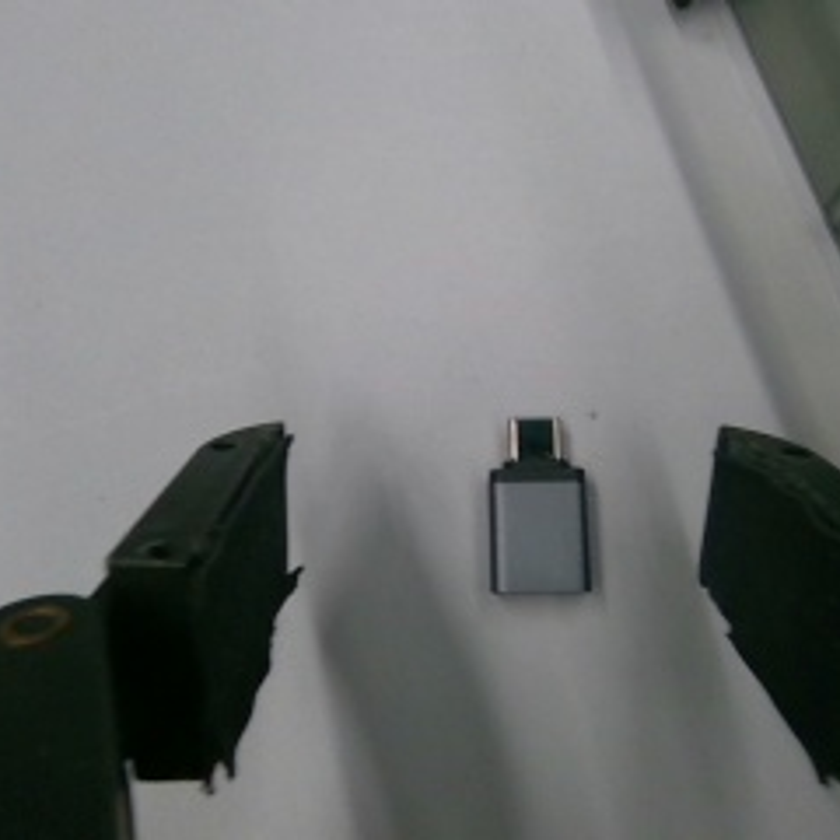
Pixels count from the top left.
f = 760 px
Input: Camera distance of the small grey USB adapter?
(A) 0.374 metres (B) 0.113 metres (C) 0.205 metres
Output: B
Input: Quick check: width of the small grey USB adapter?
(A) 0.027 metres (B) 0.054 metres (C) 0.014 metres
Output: C
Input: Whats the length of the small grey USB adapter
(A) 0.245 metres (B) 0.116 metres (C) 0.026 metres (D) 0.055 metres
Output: C
